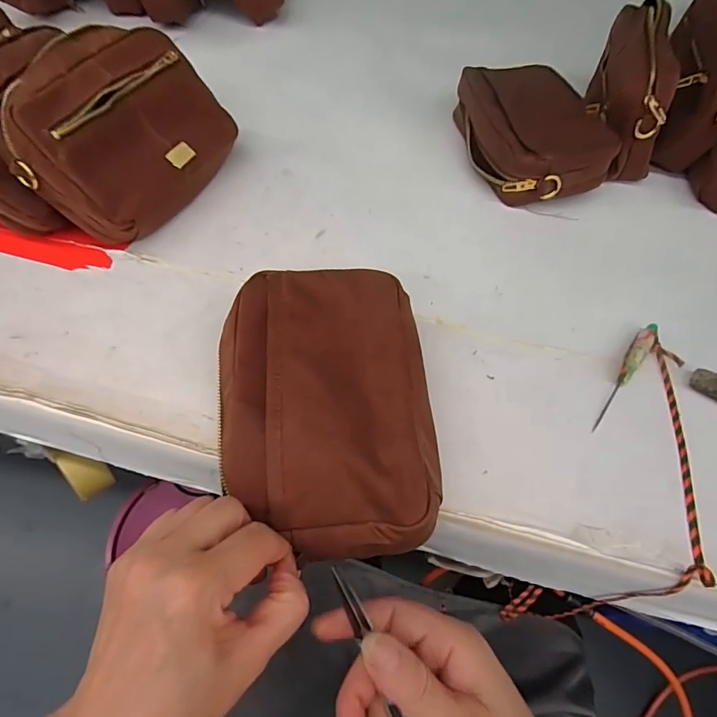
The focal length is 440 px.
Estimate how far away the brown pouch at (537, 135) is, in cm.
49.2
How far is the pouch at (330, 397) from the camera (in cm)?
28.2
